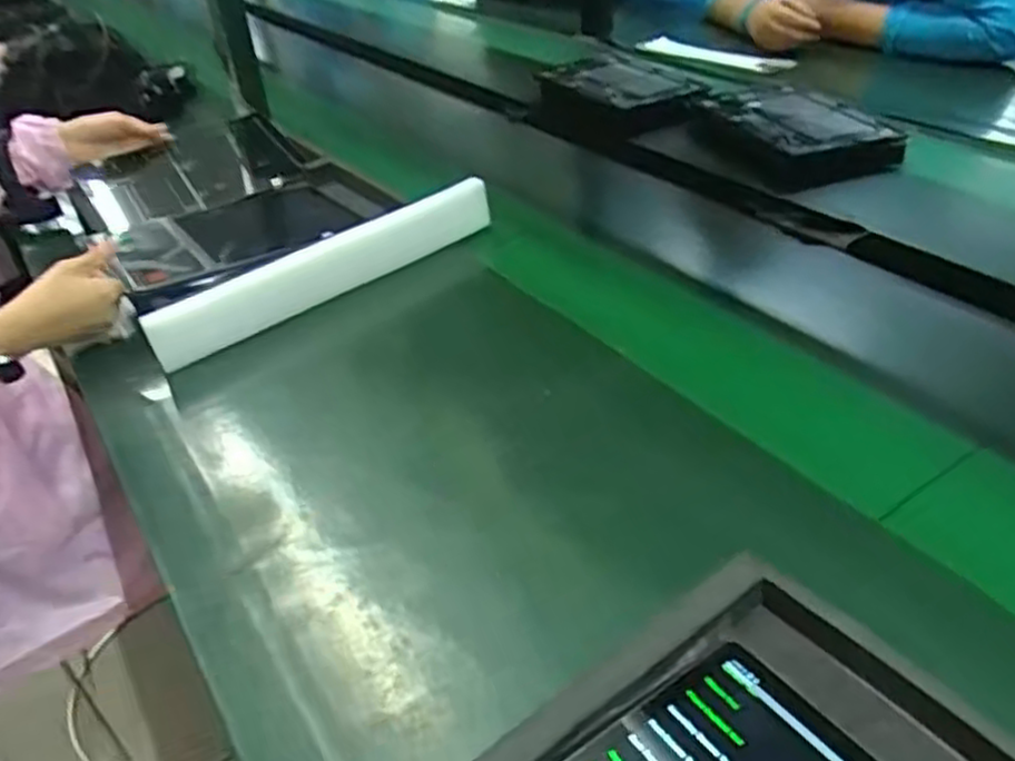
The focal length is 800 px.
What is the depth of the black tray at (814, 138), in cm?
106.8
